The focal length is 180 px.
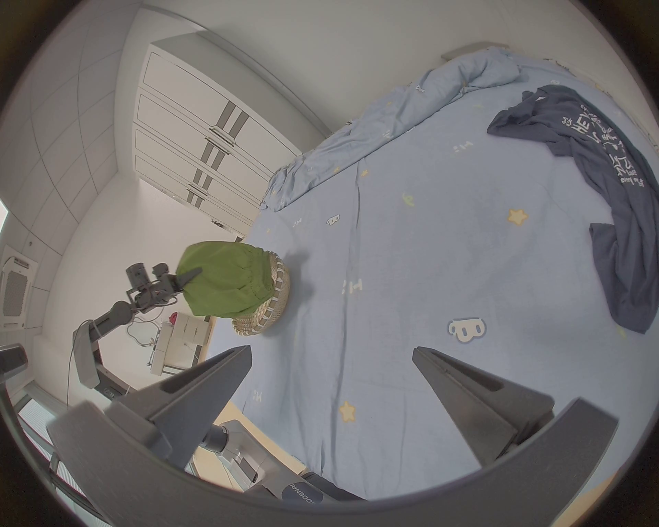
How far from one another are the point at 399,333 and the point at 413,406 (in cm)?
11.3

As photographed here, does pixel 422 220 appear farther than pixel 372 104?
No

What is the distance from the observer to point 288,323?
1.508 feet

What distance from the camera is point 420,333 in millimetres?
240

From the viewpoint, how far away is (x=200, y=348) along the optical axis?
254.3 centimetres

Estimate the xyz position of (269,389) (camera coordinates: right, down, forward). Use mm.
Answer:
(-155, 331, 391)

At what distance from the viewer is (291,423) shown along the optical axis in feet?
0.987

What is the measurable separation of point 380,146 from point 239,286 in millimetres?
646

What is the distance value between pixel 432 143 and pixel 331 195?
0.373m

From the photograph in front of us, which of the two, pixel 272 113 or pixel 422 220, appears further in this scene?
pixel 272 113

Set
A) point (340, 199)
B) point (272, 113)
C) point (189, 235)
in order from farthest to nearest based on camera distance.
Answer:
point (189, 235) → point (272, 113) → point (340, 199)

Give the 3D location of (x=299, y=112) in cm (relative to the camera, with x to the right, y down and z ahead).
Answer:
(-25.8, -131.8, 124.8)

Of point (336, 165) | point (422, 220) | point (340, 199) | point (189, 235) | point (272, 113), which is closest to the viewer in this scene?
point (422, 220)

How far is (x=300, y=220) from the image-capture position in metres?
0.707

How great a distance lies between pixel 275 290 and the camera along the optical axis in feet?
1.521

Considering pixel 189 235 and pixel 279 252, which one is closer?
pixel 279 252

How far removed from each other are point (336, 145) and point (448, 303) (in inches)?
28.99

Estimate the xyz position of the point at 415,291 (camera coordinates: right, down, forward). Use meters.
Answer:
(0.144, 0.047, 0.276)

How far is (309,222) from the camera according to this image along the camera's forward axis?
0.640 meters

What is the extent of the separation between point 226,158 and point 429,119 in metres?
1.504

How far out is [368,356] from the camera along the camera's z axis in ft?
0.911

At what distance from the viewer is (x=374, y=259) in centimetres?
36.6

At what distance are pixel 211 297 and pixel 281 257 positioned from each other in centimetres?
32.8
